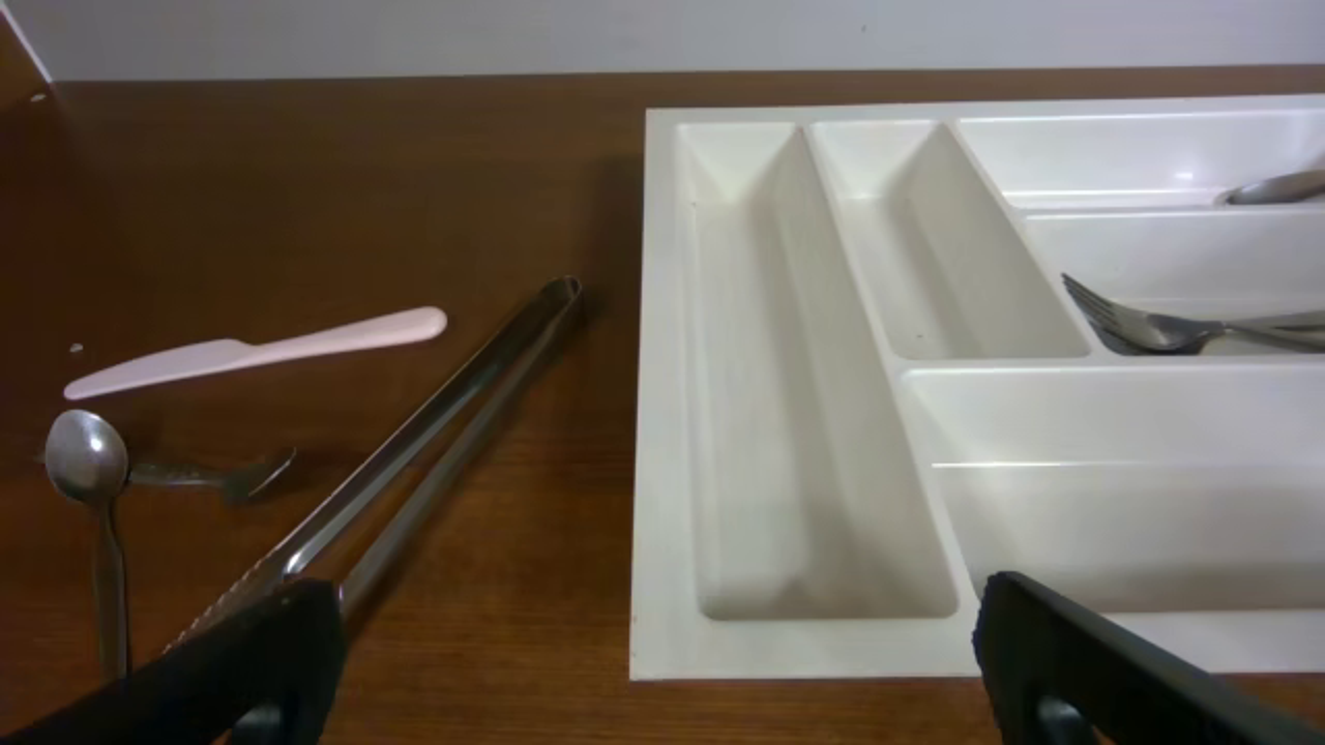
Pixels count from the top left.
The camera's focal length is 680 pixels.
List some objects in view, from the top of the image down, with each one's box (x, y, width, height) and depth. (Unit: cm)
1. white cutlery tray: [631, 97, 694, 582]; 25.6 cm
2. metal spoon: [1219, 170, 106, 35]; 39.6 cm
3. metal fork: [1062, 273, 263, 79]; 32.4 cm
4. metal tongs: [172, 277, 410, 369]; 32.1 cm
5. pink knife: [64, 306, 383, 93]; 34.0 cm
6. metal spoon: [43, 410, 85, 271]; 26.7 cm
7. metal spoon: [128, 447, 168, 60]; 27.5 cm

